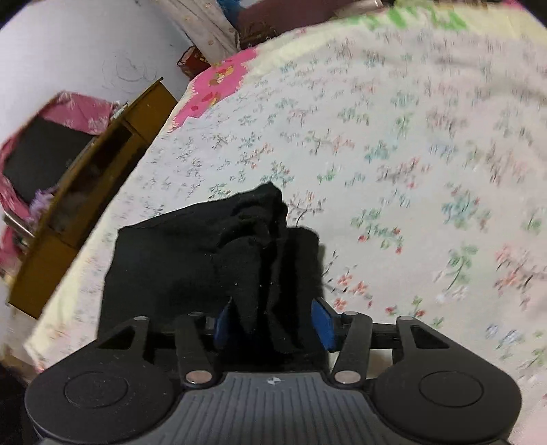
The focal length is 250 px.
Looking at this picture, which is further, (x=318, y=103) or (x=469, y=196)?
(x=318, y=103)

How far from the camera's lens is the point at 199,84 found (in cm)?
82.6

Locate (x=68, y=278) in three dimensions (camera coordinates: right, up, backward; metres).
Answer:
(-0.508, -0.093, -0.461)

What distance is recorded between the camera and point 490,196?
15.6 centimetres

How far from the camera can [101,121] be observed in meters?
1.049

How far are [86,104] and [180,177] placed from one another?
1.247m

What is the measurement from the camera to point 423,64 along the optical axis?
11.51 inches

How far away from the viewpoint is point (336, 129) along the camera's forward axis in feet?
0.976

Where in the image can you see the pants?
(212,259)

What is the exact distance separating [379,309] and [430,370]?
11.8cm

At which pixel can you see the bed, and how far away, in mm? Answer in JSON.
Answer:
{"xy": [392, 144], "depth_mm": 241}

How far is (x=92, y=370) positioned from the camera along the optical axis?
46 millimetres

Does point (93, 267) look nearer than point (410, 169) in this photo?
No

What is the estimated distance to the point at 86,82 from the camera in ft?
3.385

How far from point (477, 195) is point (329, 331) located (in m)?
0.183

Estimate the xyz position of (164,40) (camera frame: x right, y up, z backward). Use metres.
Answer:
(-0.943, 1.695, -1.487)

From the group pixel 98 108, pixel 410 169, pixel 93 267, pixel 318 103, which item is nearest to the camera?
pixel 410 169

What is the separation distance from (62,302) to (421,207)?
0.679 m

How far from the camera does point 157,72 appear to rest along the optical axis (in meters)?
1.499
